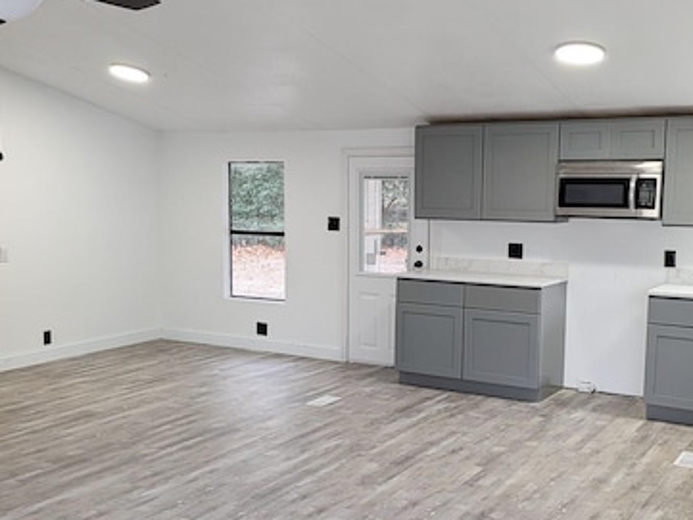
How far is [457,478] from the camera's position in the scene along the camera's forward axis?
13.7 feet

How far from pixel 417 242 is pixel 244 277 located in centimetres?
184

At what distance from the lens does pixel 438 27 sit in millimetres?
4373

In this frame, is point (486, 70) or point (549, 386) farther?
point (549, 386)

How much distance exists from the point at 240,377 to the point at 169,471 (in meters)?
2.21

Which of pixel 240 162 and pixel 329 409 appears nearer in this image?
pixel 329 409

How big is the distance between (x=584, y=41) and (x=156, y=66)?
2978 millimetres

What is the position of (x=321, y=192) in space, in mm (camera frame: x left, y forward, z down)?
(205, 7181, -567)

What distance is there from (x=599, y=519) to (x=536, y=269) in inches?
110

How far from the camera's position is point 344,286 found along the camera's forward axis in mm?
7089

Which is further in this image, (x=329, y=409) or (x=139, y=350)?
(x=139, y=350)

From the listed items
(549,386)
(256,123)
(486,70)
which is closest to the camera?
(486,70)

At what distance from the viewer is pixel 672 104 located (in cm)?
516

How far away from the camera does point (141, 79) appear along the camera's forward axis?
6323mm

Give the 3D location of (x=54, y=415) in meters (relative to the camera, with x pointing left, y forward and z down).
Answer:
(1.86, 5.48, 1.00)

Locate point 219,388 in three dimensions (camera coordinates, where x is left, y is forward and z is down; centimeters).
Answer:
(92, 617, 94)

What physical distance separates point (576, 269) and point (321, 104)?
2236 millimetres

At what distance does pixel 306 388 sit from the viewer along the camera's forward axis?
6.16 metres

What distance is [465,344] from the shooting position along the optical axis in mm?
5950

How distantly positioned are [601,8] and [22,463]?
3706 mm

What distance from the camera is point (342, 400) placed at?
5.81 m

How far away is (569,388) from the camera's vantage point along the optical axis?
609 centimetres

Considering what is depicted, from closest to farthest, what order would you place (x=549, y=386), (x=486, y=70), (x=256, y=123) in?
(x=486, y=70)
(x=549, y=386)
(x=256, y=123)
